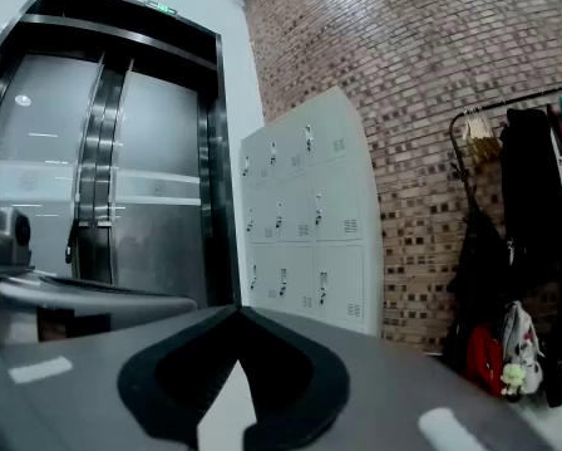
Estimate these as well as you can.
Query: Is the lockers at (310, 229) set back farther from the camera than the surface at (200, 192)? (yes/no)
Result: No
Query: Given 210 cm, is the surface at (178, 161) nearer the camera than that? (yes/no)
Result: Yes
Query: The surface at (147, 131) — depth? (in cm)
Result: 110.6 cm
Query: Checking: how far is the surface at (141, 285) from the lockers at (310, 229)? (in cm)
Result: 116.8 cm
